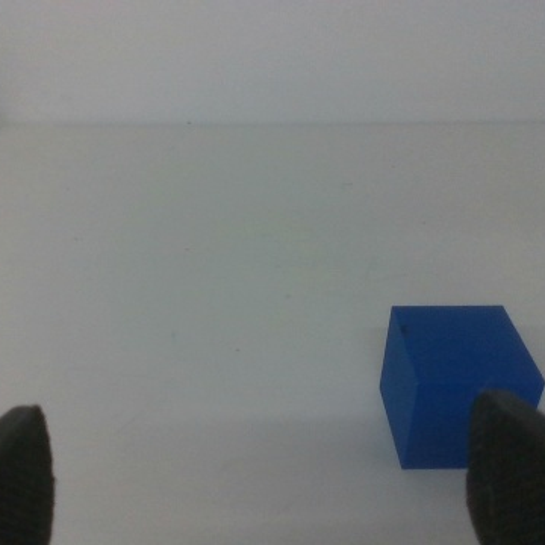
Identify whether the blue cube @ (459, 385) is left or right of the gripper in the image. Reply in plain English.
To reach the blue cube @ (459, 385), the hand has to go right.
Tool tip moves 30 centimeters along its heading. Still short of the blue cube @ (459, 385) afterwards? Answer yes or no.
no
